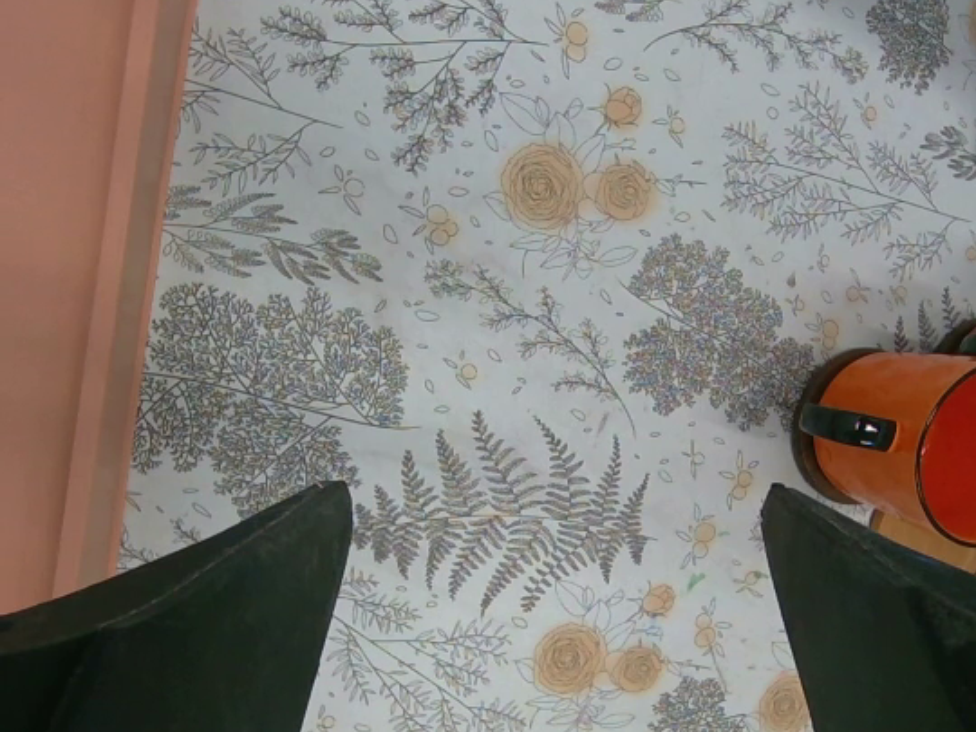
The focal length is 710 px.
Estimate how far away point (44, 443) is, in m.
0.266
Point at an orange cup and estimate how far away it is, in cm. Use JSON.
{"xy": [946, 441], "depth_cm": 39.1}
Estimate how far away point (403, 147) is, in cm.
30.9
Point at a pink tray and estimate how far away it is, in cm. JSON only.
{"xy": [94, 49], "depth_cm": 25.5}
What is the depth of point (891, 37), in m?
0.378
